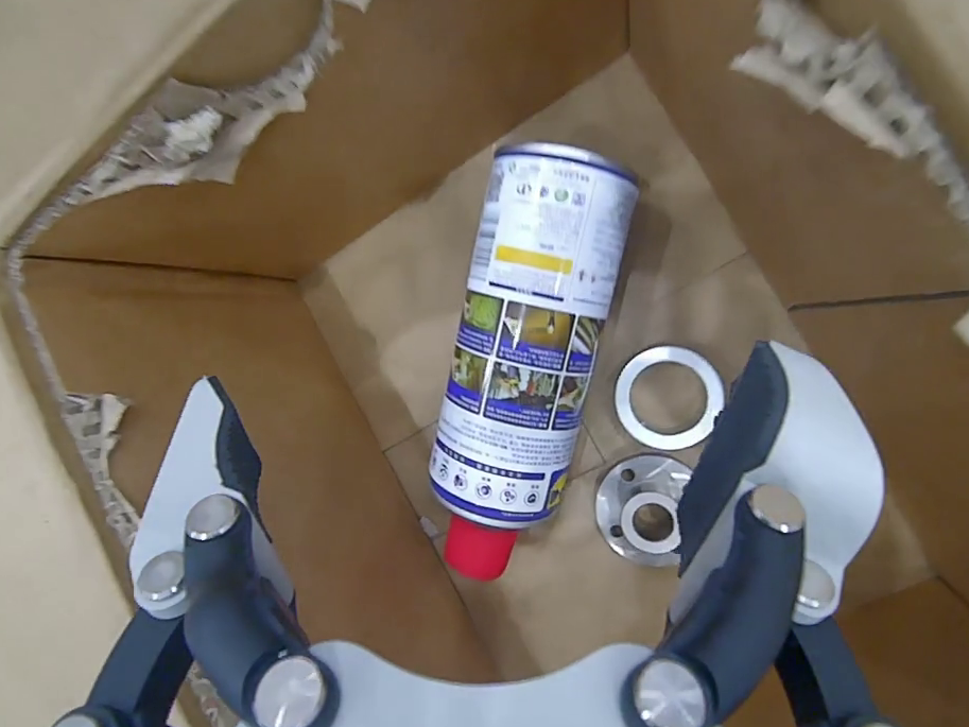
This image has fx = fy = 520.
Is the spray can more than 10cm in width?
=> no
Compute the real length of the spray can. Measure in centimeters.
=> 19.8cm
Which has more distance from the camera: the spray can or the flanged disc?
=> the flanged disc
